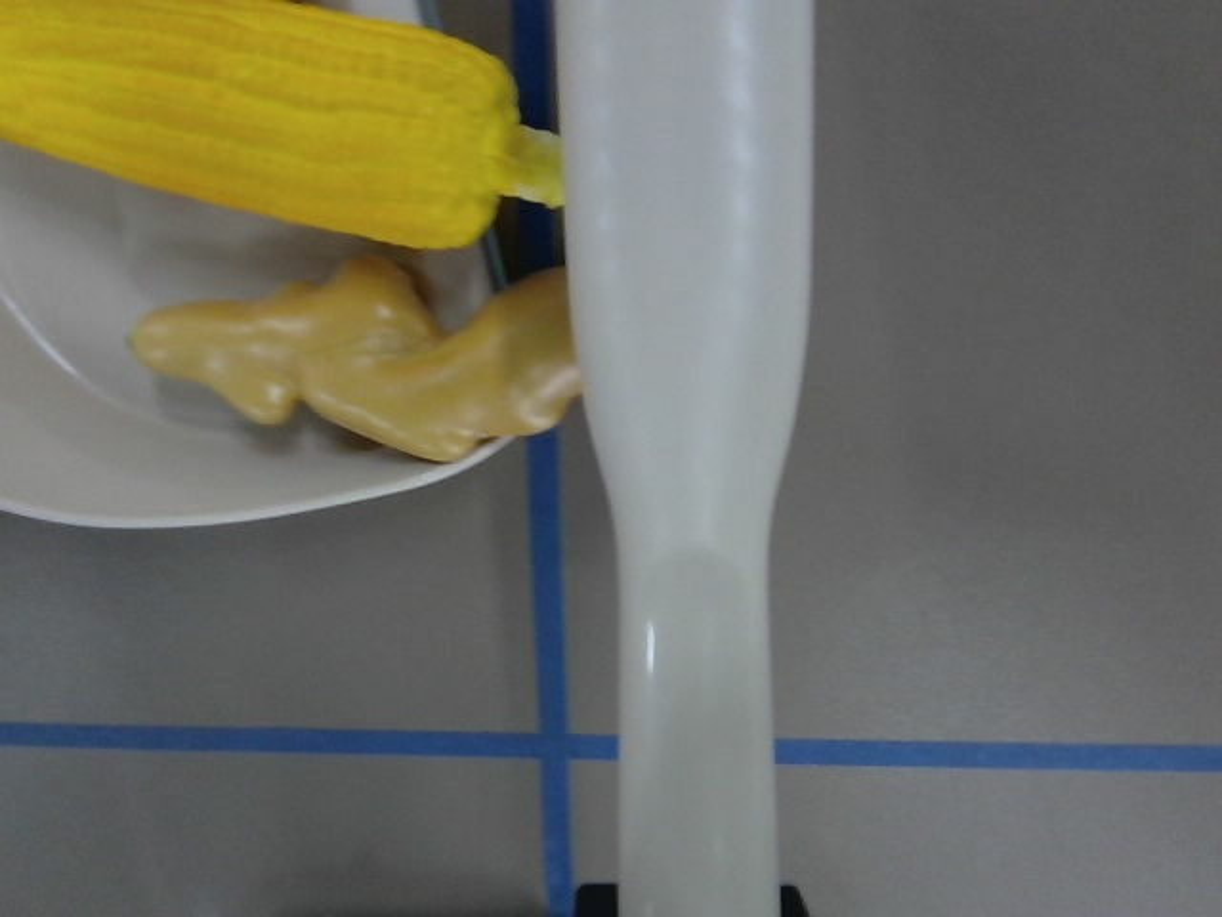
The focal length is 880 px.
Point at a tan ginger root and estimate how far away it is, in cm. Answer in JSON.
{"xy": [354, 348], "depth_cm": 23.0}
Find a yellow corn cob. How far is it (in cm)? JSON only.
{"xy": [340, 123], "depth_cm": 20.0}
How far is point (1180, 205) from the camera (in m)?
0.236
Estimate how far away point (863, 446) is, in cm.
26.3
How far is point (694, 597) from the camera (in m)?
0.139
